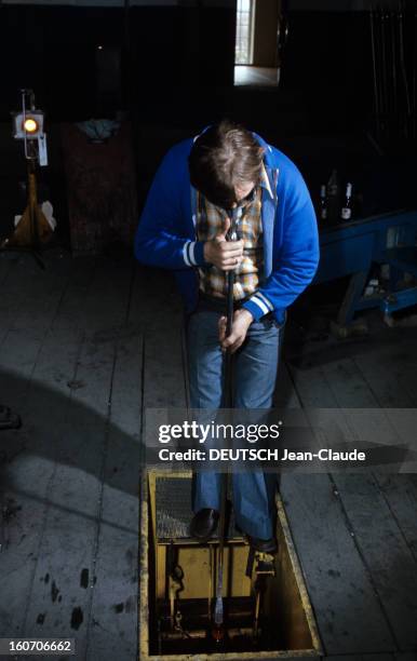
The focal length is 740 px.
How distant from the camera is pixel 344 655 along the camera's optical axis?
219 centimetres

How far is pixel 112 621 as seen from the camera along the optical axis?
2.27 m

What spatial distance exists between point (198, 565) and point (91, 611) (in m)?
0.61

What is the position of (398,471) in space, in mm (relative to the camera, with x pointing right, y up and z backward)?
(776, -577, -3037)

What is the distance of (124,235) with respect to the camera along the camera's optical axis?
5.67 metres

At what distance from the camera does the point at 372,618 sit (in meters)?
2.32

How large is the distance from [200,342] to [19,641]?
104 centimetres

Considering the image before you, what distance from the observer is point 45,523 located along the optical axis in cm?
270

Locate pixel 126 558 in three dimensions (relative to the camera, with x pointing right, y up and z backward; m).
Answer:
(-0.28, -0.78, -2.53)

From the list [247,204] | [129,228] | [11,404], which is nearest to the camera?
[247,204]

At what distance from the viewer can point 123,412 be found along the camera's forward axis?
11.2ft

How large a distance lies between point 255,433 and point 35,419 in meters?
1.30

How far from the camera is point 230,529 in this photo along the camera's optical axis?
8.98 feet

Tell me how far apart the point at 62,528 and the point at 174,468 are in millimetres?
538

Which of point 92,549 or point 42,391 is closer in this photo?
point 92,549

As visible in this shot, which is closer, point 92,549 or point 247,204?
point 247,204

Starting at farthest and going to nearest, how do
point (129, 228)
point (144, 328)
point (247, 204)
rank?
point (129, 228)
point (144, 328)
point (247, 204)

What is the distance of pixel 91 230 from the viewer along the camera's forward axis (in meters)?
5.54

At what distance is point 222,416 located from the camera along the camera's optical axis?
2.47 meters

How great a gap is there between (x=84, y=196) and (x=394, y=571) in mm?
3882

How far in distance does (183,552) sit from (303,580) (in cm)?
52

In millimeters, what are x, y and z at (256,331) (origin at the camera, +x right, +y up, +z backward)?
(149, -2, -2299)

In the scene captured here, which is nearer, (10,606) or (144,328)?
(10,606)
